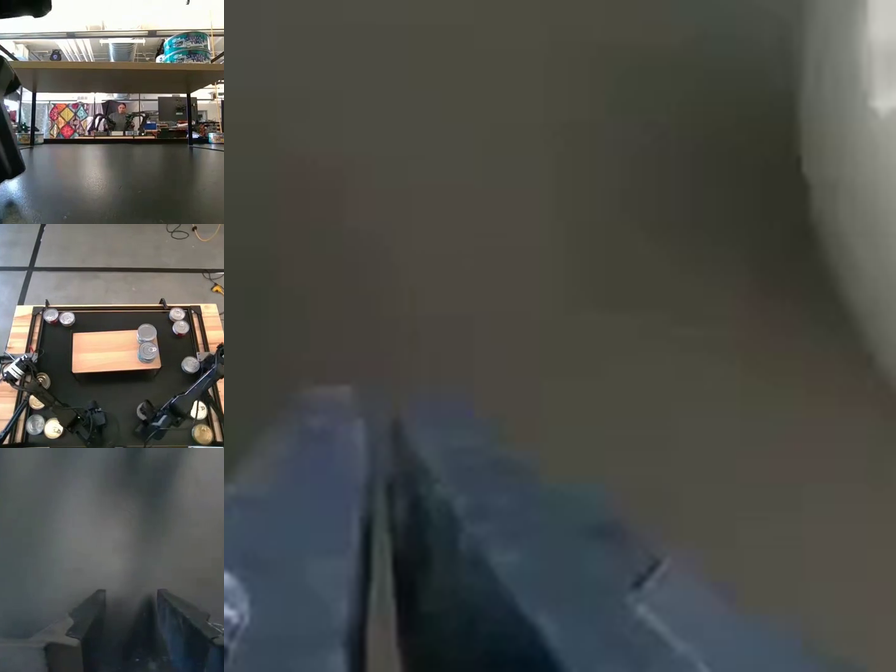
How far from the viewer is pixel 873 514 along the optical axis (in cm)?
16.1

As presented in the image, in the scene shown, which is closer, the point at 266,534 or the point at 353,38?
the point at 266,534

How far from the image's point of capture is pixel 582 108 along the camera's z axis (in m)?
0.160

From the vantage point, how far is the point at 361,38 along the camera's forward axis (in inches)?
6.60

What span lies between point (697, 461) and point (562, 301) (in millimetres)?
24

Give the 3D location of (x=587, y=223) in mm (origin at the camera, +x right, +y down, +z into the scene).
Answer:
(3, -14, 164)

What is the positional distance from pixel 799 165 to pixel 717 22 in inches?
0.72

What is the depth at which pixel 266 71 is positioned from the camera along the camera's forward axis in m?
0.173

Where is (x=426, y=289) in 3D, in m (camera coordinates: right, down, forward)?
(-0.018, -0.006, 0.173)

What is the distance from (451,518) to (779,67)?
86mm

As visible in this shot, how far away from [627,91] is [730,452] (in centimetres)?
4.4

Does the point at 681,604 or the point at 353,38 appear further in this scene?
the point at 353,38

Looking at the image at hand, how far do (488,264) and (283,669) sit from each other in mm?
110

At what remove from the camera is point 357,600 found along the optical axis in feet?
0.231

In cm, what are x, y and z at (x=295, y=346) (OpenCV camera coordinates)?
(-3.7, 0.1, 18.2)

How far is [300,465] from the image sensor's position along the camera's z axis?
8.6cm

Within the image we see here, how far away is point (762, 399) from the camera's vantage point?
0.529ft

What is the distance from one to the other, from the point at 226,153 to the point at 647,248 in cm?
6.0

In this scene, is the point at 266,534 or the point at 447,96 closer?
the point at 266,534

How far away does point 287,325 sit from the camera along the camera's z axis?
182mm

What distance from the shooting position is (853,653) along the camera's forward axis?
16.5 centimetres
